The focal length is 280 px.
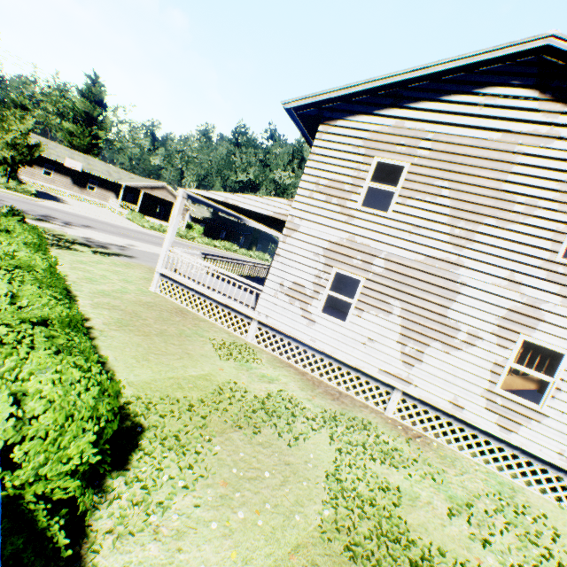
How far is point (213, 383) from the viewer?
6719 mm

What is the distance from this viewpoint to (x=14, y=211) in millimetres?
13469

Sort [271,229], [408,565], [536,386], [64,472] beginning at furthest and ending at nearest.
[271,229]
[536,386]
[408,565]
[64,472]

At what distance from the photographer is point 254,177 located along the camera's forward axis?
1672 inches

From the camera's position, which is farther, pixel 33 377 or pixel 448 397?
pixel 448 397

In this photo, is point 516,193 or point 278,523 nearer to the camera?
point 278,523

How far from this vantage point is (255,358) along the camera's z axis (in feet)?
29.3

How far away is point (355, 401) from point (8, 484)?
777 centimetres

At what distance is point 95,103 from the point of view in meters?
48.3

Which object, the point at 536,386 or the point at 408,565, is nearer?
the point at 408,565

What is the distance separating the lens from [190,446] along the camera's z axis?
4652 mm

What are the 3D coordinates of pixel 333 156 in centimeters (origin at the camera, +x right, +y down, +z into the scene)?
(159, -405, 903)

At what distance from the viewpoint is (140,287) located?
468 inches

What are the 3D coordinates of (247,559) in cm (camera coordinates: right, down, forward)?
(-42, 323, 331)

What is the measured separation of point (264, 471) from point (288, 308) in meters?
5.37

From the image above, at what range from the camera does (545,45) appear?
21.6 ft

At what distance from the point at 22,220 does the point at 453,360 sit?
17.9 meters

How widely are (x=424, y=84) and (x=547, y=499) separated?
11110 mm

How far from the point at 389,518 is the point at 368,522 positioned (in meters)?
0.44

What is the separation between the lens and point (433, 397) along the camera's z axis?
7738 mm

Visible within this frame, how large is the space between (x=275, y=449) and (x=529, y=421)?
6.36m

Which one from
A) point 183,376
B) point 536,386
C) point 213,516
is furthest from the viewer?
point 536,386

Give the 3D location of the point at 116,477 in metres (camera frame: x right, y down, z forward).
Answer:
(-2.18, 2.54, 3.71)
